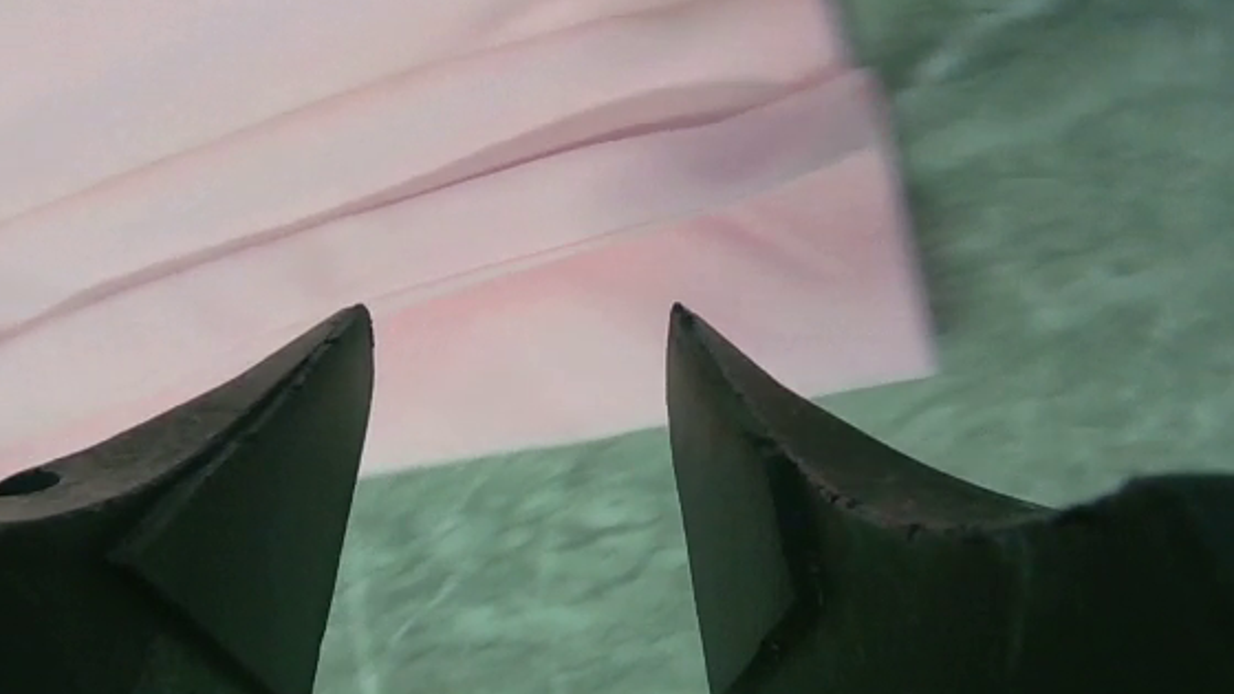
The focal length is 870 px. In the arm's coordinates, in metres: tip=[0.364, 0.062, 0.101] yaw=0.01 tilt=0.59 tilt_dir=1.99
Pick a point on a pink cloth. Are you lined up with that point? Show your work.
Pink cloth: at (296, 9)
Where the gripper would land: (620, 181)
Offset right in the picture ≈ -0.093 m
Offset up in the picture ≈ 0.044 m
Picture right, in the arm's axes = (cos(yaw), sin(yaw)) = (cos(0.01), sin(0.01)) = (1.000, 0.010)
Picture up, in the arm's axes = (-sin(yaw), cos(yaw)) = (-0.010, 1.000)
Move = offset right × picture right + offset up × picture up = -0.093 × (1.000, 0.010) + 0.044 × (-0.010, 1.000) = (-0.093, 0.043) m
New position = tip + move = (0.364, 0.062) + (-0.093, 0.043) = (0.271, 0.105) m
Distance to move = √((-0.093)² + 0.043²) = 0.102 m
Lined up (within 0.02 m)? 0.102 ≥ 0.02, so no
